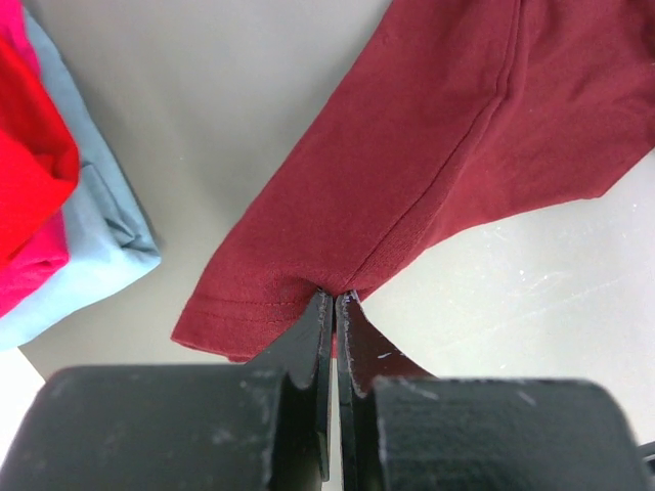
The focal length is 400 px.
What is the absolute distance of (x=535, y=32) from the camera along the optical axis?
0.26m

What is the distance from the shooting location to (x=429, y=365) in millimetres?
368

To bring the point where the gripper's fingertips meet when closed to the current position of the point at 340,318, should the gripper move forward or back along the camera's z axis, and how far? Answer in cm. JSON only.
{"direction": "back", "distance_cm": 3.8}

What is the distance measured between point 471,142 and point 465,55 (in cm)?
6.1

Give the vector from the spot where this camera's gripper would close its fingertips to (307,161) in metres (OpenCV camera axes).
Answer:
(-0.017, -0.073, 0.104)

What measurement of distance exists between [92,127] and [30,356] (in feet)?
0.77

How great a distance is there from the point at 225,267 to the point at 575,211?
0.28m

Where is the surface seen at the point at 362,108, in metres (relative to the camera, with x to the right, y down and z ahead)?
(0.020, -0.093, 0.270)

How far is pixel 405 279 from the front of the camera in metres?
0.34

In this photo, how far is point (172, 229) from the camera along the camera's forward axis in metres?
0.33

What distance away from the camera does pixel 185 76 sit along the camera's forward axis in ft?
0.97

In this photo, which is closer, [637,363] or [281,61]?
[281,61]

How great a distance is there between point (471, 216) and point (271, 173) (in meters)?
0.16

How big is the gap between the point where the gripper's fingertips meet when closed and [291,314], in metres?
0.03

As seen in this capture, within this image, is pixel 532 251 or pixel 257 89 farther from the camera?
pixel 532 251

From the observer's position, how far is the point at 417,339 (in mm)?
360

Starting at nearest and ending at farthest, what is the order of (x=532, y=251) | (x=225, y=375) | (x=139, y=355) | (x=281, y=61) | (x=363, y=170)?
(x=225, y=375) < (x=363, y=170) < (x=281, y=61) < (x=532, y=251) < (x=139, y=355)

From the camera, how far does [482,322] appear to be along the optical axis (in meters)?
0.35

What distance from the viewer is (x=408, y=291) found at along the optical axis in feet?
1.13

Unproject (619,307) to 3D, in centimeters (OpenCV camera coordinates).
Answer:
(25.0, 5.3, 34.4)

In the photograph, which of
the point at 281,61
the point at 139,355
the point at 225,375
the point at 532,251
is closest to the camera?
the point at 225,375

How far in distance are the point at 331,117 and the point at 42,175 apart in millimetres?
170

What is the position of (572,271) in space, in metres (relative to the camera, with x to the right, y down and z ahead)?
(0.203, 0.021, 0.335)

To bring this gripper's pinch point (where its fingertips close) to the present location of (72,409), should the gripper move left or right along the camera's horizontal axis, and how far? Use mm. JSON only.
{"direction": "left", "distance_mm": 22}

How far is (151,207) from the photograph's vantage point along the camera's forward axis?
0.33m

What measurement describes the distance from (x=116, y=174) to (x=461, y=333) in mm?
318

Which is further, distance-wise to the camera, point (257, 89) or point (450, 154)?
point (257, 89)
